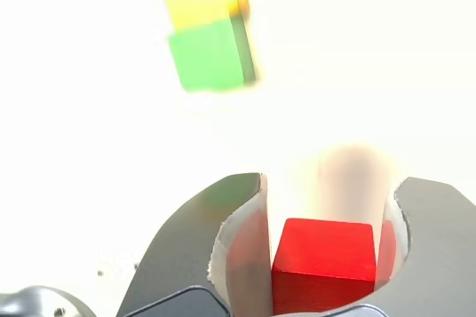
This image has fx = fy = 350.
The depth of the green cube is 0.204 m.
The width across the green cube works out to 0.047 m.
